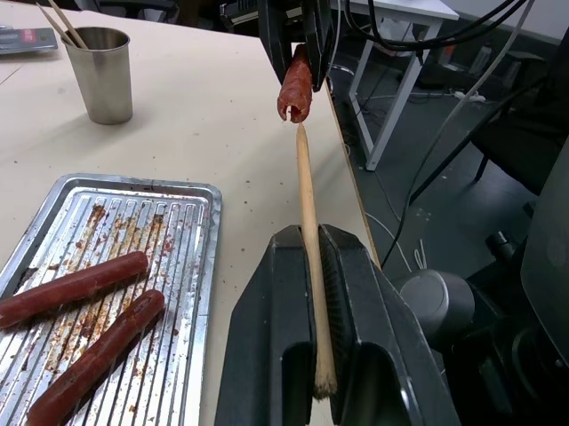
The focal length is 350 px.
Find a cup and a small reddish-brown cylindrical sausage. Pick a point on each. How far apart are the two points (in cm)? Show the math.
Cup: pixel (101, 68), depth ≈ 34.7 cm
Small reddish-brown cylindrical sausage: pixel (77, 286), depth ≈ 22.4 cm
Offset in the image plane ≈ 19.8 cm
Depth offset = 34.7 - 22.4 = 12.3 cm
Distance = √(offset in the image plane² + depth offset²) = √(19.8² + 12.3²) = 23.3 cm
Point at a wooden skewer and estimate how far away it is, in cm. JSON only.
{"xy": [324, 379], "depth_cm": 6.4}
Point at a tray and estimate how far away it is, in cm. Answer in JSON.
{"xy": [95, 217], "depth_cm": 28.9}
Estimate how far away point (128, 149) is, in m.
0.37
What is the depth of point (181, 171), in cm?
35.4
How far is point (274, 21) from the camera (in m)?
0.21
